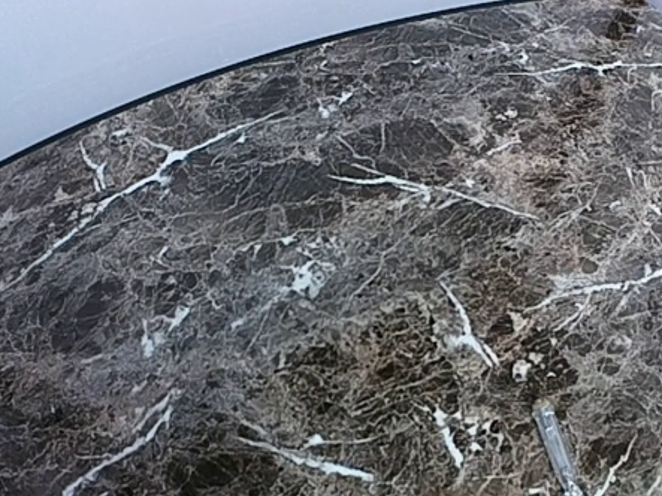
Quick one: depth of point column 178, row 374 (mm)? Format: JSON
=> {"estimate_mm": 315}
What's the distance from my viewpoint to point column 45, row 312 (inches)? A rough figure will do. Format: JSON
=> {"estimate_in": 13}
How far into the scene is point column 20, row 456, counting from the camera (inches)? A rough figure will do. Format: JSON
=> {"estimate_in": 11}
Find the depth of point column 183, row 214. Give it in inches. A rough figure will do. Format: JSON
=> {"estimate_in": 15}
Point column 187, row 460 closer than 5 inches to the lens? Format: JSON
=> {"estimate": false}
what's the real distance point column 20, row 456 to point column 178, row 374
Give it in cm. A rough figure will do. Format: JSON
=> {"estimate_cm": 13}
